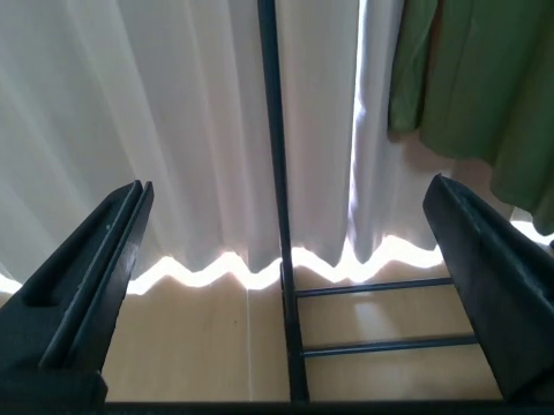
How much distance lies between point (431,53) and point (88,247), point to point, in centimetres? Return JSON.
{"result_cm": 69.2}
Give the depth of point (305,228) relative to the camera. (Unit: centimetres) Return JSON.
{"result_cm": 101.1}
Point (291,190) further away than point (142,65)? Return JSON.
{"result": true}
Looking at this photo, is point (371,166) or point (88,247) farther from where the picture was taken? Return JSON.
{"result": "point (371,166)"}
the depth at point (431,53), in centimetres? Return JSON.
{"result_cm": 66.3}
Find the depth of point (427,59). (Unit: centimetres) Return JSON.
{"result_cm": 67.1}
